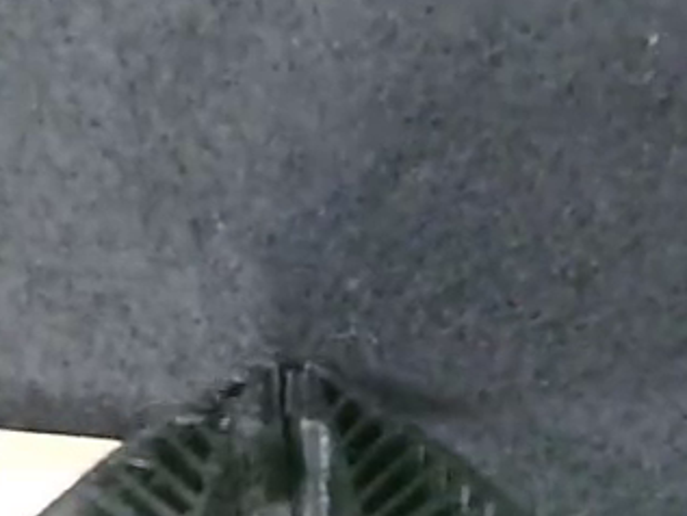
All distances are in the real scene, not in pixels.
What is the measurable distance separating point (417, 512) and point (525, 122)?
0.044m

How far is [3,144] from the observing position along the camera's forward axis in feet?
0.382

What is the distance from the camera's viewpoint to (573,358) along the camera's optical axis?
12.0 cm

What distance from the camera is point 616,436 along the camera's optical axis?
0.405 ft

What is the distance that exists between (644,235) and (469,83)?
2.7 centimetres

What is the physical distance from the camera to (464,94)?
0.360 ft

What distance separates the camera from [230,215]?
0.117 meters

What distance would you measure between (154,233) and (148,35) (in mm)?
23

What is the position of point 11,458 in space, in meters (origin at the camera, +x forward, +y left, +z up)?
(0.129, 0.044, -0.026)

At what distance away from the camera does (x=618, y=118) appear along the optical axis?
4.30 inches

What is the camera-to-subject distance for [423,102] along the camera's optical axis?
0.110 m

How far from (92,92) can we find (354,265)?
36 mm

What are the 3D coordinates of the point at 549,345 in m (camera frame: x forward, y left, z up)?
(0.120, -0.025, -0.011)

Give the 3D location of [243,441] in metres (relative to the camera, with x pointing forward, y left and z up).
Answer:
(0.115, 0.012, -0.021)

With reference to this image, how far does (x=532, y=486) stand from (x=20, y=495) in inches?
2.65

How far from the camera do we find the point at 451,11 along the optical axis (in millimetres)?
107

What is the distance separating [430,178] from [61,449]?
6.0 centimetres

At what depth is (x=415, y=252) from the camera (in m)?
0.117
